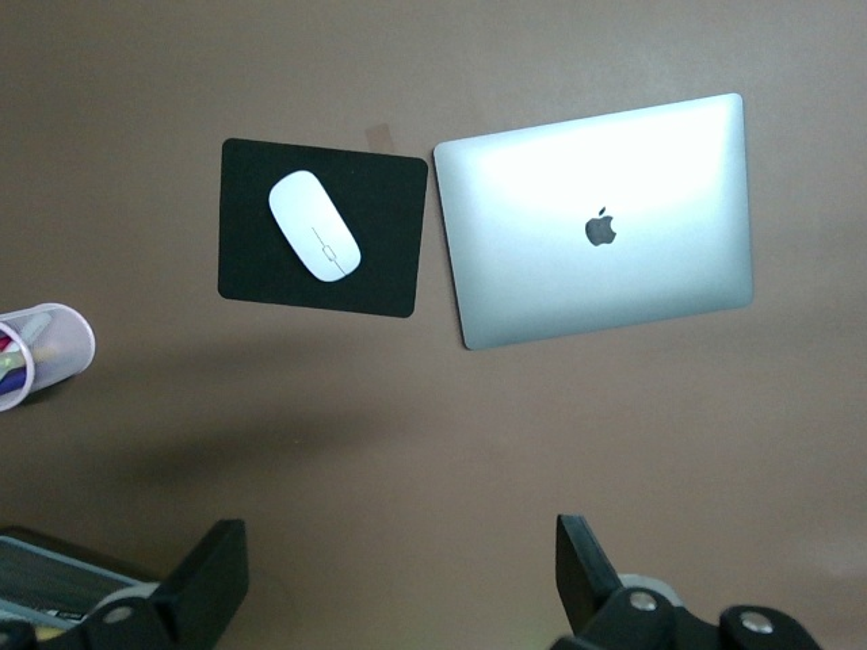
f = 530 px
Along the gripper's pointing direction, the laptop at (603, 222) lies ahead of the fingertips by 14.8 in.
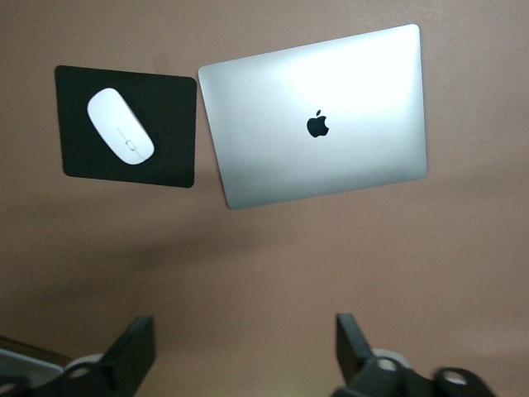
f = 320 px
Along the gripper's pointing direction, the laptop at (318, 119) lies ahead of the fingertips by 12.1 in.
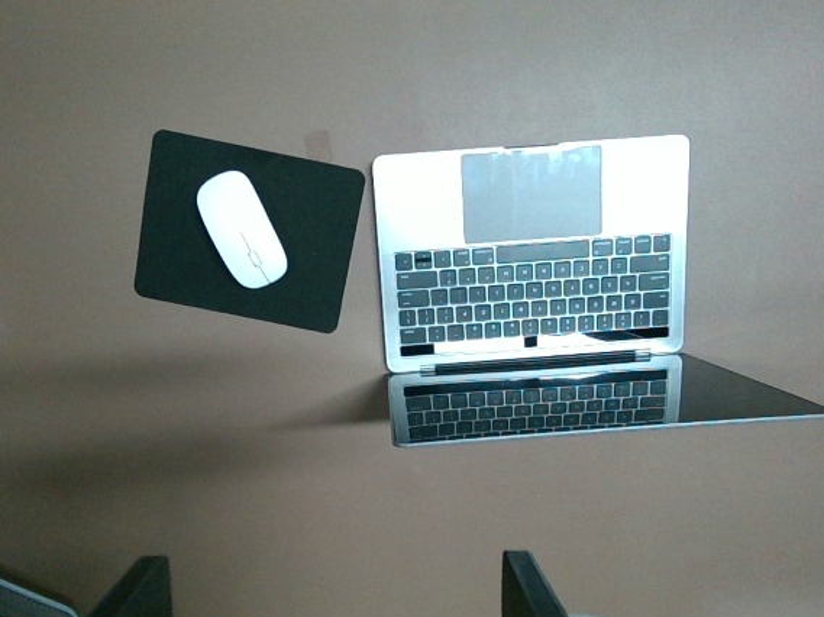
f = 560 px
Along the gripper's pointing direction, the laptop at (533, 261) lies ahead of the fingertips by 15.7 in.
